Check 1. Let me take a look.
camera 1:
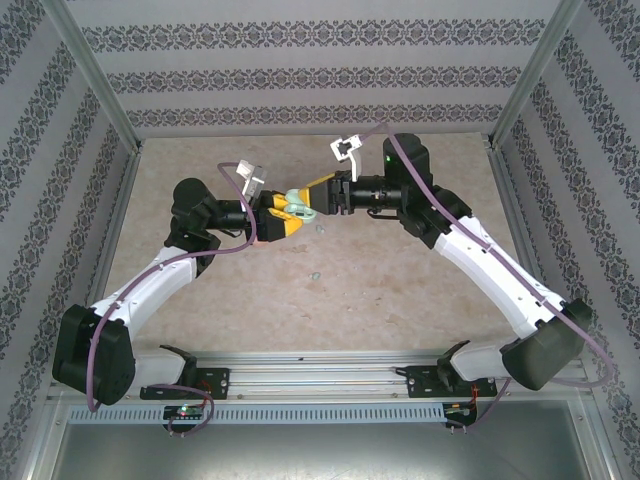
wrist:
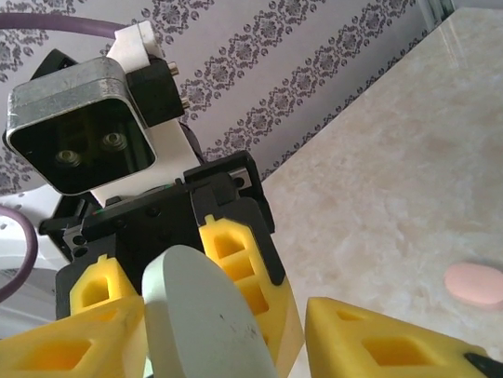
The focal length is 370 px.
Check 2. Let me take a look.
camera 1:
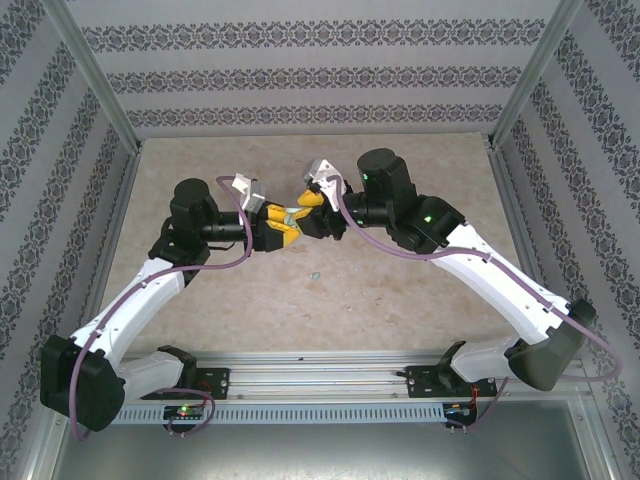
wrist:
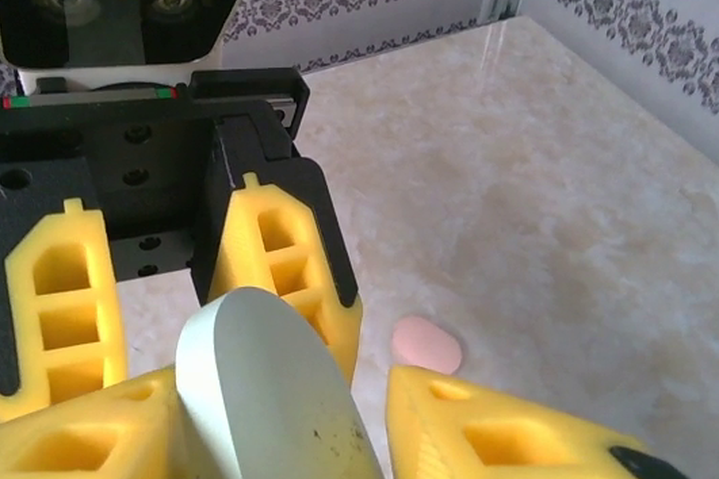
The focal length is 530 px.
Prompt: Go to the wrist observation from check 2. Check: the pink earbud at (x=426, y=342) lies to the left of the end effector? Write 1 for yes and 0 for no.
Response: 0

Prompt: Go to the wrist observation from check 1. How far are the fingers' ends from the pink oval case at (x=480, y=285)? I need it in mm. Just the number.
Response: 383

